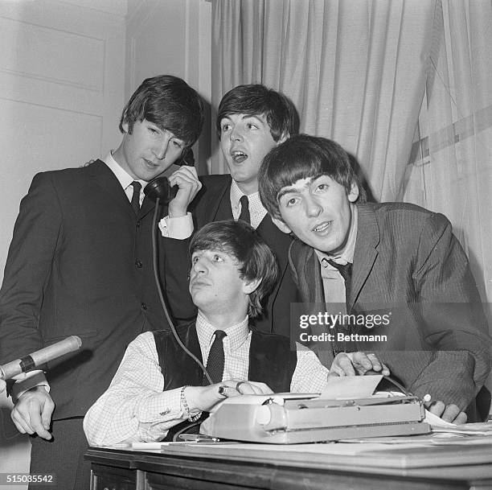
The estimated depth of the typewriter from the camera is 1.68 meters.
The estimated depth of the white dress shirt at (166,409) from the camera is 2.00 meters.
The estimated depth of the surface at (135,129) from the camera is 2.74 meters.
